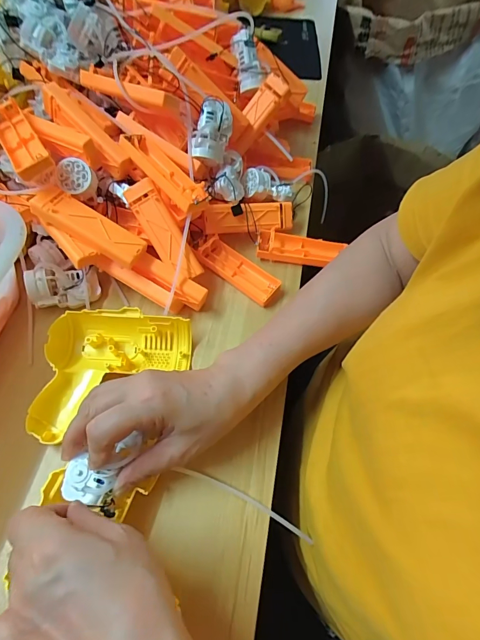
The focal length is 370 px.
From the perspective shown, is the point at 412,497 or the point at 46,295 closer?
the point at 412,497

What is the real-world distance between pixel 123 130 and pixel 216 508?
1.330ft

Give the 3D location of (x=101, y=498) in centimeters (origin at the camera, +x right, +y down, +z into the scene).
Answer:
(-10.2, 13.1, 27.2)

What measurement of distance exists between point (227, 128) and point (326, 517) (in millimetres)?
400

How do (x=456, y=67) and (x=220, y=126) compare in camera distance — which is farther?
(x=456, y=67)

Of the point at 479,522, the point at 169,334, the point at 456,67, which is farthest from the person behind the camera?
the point at 456,67

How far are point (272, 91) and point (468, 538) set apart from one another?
0.467 metres

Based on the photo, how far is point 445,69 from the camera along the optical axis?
40.50 inches

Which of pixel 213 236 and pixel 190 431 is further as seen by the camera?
pixel 213 236

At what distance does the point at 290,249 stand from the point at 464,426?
0.295m

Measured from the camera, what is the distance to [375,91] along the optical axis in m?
1.090

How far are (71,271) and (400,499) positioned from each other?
35.6 centimetres

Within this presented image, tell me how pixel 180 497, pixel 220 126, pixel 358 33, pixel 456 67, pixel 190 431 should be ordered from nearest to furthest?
1. pixel 190 431
2. pixel 180 497
3. pixel 220 126
4. pixel 358 33
5. pixel 456 67

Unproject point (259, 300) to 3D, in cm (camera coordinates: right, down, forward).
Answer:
(2.1, -2.2, 40.9)

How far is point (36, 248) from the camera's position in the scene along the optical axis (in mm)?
393

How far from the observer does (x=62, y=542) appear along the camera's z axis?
201 millimetres

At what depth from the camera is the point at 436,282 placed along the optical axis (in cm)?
24.3

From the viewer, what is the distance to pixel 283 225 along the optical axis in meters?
0.456

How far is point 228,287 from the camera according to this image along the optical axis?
0.420 metres

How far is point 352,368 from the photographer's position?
0.277 m

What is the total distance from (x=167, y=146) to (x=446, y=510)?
40.5 cm

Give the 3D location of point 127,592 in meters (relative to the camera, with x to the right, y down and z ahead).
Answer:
(-0.058, 0.140, 0.191)

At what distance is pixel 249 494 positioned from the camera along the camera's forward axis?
1.023ft
